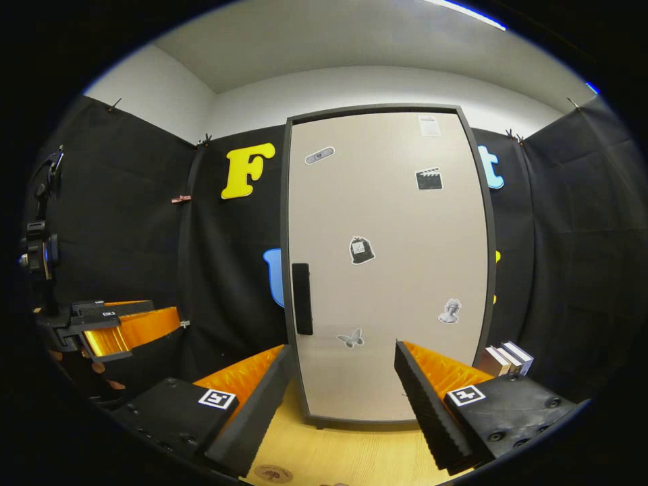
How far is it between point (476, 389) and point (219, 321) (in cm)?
118.7

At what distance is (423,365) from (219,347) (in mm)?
1213

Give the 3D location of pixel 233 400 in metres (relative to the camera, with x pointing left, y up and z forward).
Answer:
(0.041, -0.076, 0.064)

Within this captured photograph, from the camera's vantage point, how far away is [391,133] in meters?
0.304

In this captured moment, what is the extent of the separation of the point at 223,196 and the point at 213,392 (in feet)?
3.736

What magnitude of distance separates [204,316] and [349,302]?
0.994m

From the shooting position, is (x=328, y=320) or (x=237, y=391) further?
(x=328, y=320)

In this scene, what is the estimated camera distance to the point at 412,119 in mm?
293

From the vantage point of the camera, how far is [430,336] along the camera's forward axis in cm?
28.0

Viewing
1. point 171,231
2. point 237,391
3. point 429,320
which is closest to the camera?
point 237,391

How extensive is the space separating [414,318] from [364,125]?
0.364m

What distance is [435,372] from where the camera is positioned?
86mm

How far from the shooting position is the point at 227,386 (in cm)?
8.0

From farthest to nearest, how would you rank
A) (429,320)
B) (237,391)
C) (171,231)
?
(171,231) → (429,320) → (237,391)

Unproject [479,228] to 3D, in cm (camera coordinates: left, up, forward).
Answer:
(-23.1, 2.6, 26.3)

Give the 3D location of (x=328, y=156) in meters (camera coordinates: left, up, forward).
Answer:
(-0.005, 0.162, 0.332)

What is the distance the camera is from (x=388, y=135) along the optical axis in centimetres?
30.5

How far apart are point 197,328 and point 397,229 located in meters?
1.146

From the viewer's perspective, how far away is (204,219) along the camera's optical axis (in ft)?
3.316

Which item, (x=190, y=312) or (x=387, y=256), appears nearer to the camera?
(x=387, y=256)

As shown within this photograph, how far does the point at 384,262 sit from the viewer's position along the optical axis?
30.7cm

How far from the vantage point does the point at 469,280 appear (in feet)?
0.875
